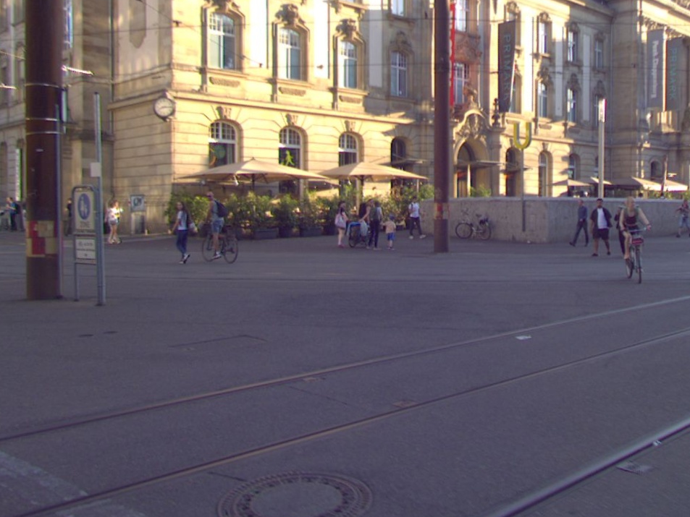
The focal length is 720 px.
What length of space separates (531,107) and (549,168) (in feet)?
15.6

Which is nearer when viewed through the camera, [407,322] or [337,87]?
[407,322]

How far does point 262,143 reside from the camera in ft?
119

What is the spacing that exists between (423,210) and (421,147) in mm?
12130

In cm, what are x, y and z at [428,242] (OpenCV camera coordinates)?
(332, -59, 2832)

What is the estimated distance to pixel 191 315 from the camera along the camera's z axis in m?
10.4

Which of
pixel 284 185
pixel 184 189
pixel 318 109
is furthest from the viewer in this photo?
pixel 284 185

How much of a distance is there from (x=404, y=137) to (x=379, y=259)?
22377mm

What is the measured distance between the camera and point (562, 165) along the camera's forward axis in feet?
173

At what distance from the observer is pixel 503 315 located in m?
9.89

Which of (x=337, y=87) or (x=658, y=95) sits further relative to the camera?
(x=658, y=95)

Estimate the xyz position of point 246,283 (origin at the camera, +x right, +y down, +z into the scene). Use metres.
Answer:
(-1.94, 0.49, 15.05)

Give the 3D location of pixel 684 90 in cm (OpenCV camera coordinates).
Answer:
(3134, -1513, 6258)

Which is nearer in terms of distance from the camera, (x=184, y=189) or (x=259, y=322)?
(x=259, y=322)

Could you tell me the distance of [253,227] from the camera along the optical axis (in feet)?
118

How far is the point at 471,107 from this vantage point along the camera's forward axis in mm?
44405

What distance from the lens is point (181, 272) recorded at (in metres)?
18.2

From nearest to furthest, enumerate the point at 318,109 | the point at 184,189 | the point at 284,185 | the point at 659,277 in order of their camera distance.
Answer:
the point at 659,277 → the point at 184,189 → the point at 318,109 → the point at 284,185

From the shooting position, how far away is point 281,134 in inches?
1480

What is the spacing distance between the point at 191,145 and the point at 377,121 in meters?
11.3

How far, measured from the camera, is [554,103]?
51.8 m

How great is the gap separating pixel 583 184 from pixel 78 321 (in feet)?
142

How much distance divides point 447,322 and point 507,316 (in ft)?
3.20
